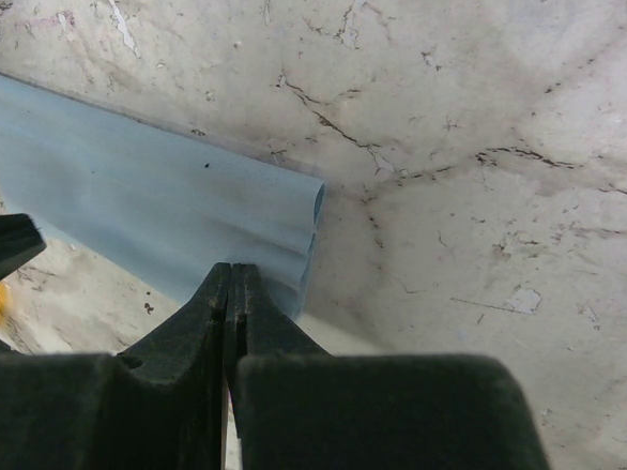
[INFO] the light blue cloth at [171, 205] L/R of the jaws: left
[INFO] the light blue cloth depth along approach from the jaw tips (cm): 1.8
